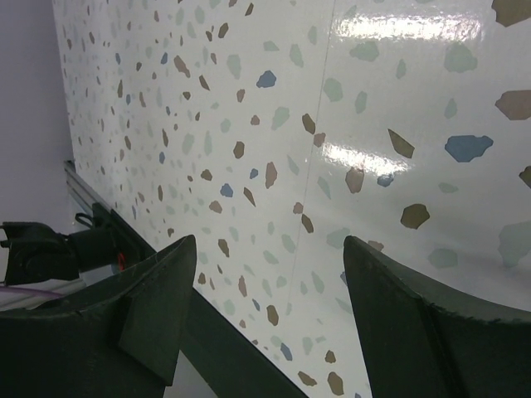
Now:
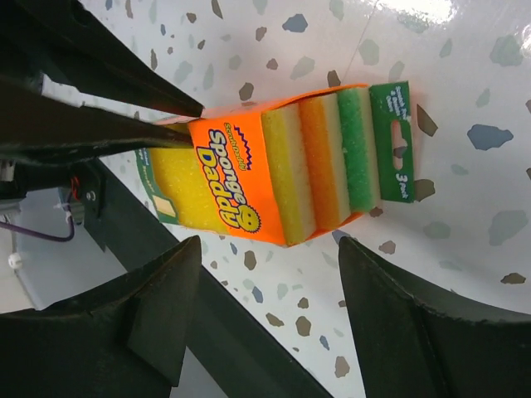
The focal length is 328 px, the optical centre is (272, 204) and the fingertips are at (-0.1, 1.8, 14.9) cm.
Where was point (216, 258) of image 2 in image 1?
[243, 316]
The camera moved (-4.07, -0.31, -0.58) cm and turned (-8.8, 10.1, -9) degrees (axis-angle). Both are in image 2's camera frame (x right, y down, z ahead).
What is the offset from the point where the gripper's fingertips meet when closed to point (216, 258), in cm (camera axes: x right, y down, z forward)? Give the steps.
In image 1: (243, 316)
Lens distortion: small
Without the rotation = (243, 316) rotated by (8.8, -10.1, 9) degrees = (172, 255)
Parallax in x = 172 - 216 = -44 px
Pixels from centre = 172 - 272 = -100 px
Depth = (focal length × move right - pixels from centre × move ahead) / parallax = (328 × (-4.07) - (-100) × (-0.58)) / (-44) = (-1334.96 - 58) / (-44) = -1392.96 / (-44) = 31.7 cm
Right of the camera = (x - centre x) × depth / focal length = (216 - 272) × 31.7 / 328 = -5.4 cm
Down from the camera = (y - centre y) × depth / focal length = (258 - 204) × 31.7 / 328 = 5.2 cm
From the fingertips = (right, down, depth) - fingertips = (-5.4, 5.2, 31.7) - (-0.1, 1.8, 14.9) = (-5.3, 3.4, 16.8) cm
Between the fingers? no
